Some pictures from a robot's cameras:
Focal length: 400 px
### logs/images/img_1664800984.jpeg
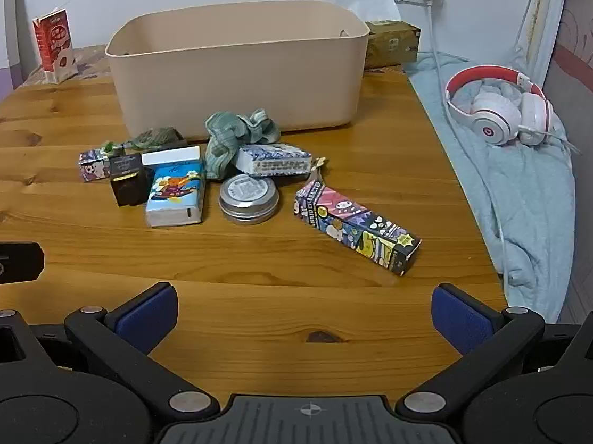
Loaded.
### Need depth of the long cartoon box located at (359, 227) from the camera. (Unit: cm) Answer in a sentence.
The long cartoon box located at (359, 227) sits 30.6 centimetres from the camera.

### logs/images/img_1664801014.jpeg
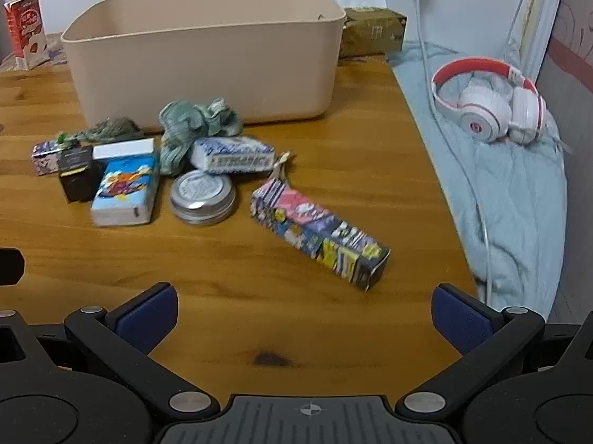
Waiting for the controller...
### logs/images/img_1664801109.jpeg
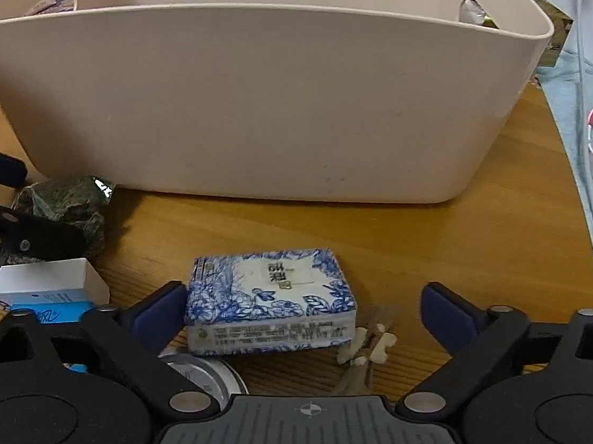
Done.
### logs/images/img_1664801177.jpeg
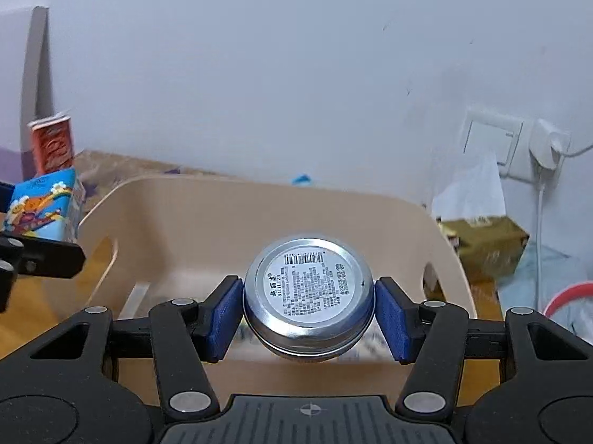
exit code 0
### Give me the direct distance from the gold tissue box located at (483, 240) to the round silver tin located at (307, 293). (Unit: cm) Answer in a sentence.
The round silver tin located at (307, 293) lies at a distance from the gold tissue box located at (483, 240) of about 35.5 centimetres.

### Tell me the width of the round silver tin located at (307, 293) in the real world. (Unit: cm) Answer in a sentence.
The physical width of the round silver tin located at (307, 293) comes out to 4.3 centimetres.

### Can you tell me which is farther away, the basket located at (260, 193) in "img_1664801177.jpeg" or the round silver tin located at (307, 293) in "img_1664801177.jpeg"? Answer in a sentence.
Of the basket located at (260, 193) in "img_1664801177.jpeg" and the round silver tin located at (307, 293) in "img_1664801177.jpeg", the one sitting further away is the basket.

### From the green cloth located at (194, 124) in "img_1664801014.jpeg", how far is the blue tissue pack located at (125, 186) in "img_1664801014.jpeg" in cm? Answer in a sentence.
The blue tissue pack located at (125, 186) in "img_1664801014.jpeg" lies at a distance from the green cloth located at (194, 124) in "img_1664801014.jpeg" of about 7.8 centimetres.

